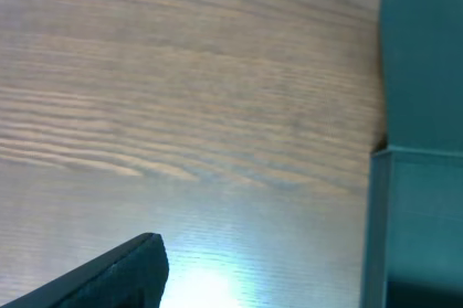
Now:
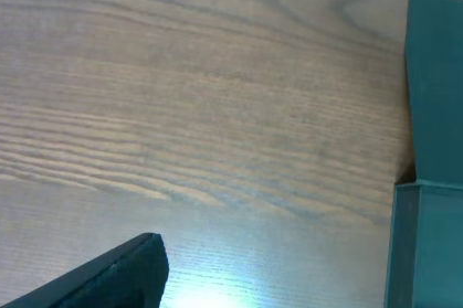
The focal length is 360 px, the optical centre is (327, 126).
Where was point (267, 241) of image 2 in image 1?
[244, 214]
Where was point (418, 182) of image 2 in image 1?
[389, 148]
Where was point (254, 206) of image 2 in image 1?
[229, 180]
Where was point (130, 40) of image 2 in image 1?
[94, 14]
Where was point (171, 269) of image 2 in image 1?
hidden
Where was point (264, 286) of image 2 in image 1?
[242, 258]
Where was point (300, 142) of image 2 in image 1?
[273, 115]
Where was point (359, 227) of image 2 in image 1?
[336, 198]
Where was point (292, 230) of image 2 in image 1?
[268, 202]
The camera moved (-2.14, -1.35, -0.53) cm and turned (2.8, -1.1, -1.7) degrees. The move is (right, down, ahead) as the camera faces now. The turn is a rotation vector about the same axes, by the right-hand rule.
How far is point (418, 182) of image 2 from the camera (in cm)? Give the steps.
In image 1: (389, 148)
Lens distortion: small
Without the rotation = (389, 148) rotated by (-2.8, 1.1, 1.7) degrees = (395, 168)
Disparity in x = 395 - 418 = -23 px
Pixels from centre = 395 - 327 = 68 px
Depth = (focal length * move right - pixels from centre * move ahead) / disparity = (360 * (-2.14) - 68 * (-0.53)) / (-23) = (-770.4 - (-36.04)) / (-23) = -734.36 / (-23) = 31.9 cm
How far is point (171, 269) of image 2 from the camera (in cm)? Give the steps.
In image 1: hidden, so can't triangulate
Depth by eye ≈ 37.4 cm
